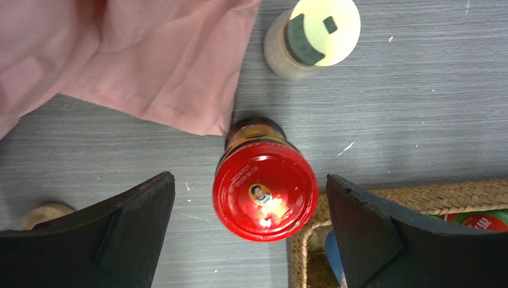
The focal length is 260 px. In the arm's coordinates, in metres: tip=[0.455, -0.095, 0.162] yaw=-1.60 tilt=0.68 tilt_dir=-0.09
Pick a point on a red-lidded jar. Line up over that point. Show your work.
Red-lidded jar: pixel (265, 184)
Where the gripper would land: (249, 174)
Gap right in the picture ≈ 0.010 m
Gap up in the picture ≈ -0.007 m
Picture right, in the arm's axes = (cos(yaw), sin(yaw)) = (cos(-1.60), sin(-1.60)) = (-0.029, -1.000)
Picture up, in the arm's axes = (-sin(yaw), cos(yaw)) = (1.000, -0.029)
Move = gap right · picture right + gap up · picture up = 0.010 · (-0.029, -1.000) + (-0.007) · (1.000, -0.029) = (-0.007, -0.010) m
New position = tip + move = (0.455, -0.095) + (-0.007, -0.010) = (0.448, -0.105) m
Distance to move = √((-0.007)² + (-0.010)²) = 0.012 m
Lined up to begin with (within 0.02 m)? 0.012 < 0.02, so yes
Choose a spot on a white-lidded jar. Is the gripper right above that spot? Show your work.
White-lidded jar: pixel (313, 34)
Where the gripper would land: (249, 174)
Gap right in the picture ≈ 0.042 m
Gap up in the picture ≈ 0.083 m
Picture right, in the arm's axes = (cos(yaw), sin(yaw)) = (cos(-1.60), sin(-1.60)) = (-0.029, -1.000)
Picture up, in the arm's axes = (-sin(yaw), cos(yaw)) = (1.000, -0.029)
Move = gap right · picture right + gap up · picture up = 0.042 · (-0.029, -1.000) + 0.083 · (1.000, -0.029) = (0.082, -0.044) m
New position = tip + move = (0.455, -0.095) + (0.082, -0.044) = (0.537, -0.139) m
Distance to move = √(0.082² + (-0.044)²) = 0.093 m
Lined up (within 0.02 m)? 0.093 ≥ 0.02, so no
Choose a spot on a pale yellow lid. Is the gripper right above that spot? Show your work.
Pale yellow lid: pixel (337, 11)
Where the gripper would land: (249, 174)
Gap right in the picture ≈ 0.056 m
Gap up in the picture ≈ 0.097 m
Picture right, in the arm's axes = (cos(yaw), sin(yaw)) = (cos(-1.60), sin(-1.60)) = (-0.029, -1.000)
Picture up, in the arm's axes = (-sin(yaw), cos(yaw)) = (1.000, -0.029)
Move = gap right · picture right + gap up · picture up = 0.056 · (-0.029, -1.000) + 0.097 · (1.000, -0.029) = (0.095, -0.059) m
New position = tip + move = (0.455, -0.095) + (0.095, -0.059) = (0.550, -0.154) m
Distance to move = √(0.095² + (-0.059)²) = 0.112 m
Lined up (within 0.02 m)? 0.112 ≥ 0.02, so no
